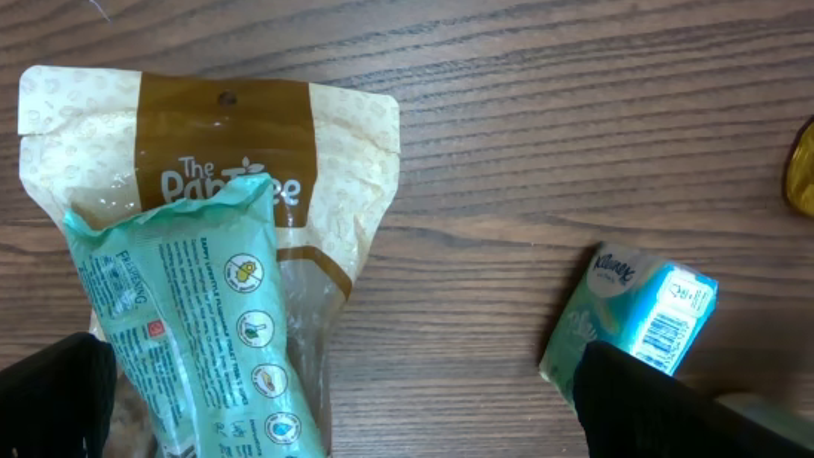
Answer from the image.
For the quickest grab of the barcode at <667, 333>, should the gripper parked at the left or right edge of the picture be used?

Right

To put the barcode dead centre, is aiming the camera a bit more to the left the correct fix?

No

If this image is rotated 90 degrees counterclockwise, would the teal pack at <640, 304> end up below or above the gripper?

Above

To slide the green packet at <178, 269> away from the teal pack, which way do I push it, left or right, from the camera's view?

Left

